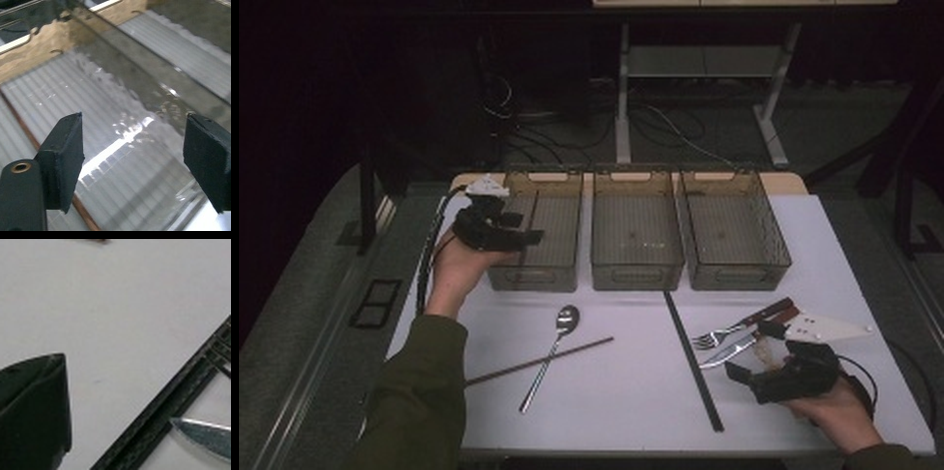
The range from the camera to the black chopstick @ (206, 369) is 178 millimeters.
Between the surface at (6, 455) and the surface at (191, 465), the nearer to the camera turns out to be the surface at (6, 455).
Measured from the camera, the surface at (144, 422) is 171 millimeters away.
Measured point to point, the surface at (100, 249) and the black chopstick @ (206, 369) are 119 millimeters apart.
The surface at (224, 455) is at a depth of 150 millimeters.
Between the surface at (100, 249) and the surface at (220, 331), the one that comes first in depth is the surface at (220, 331).
The scene depth at the surface at (212, 302) is 205 millimeters.
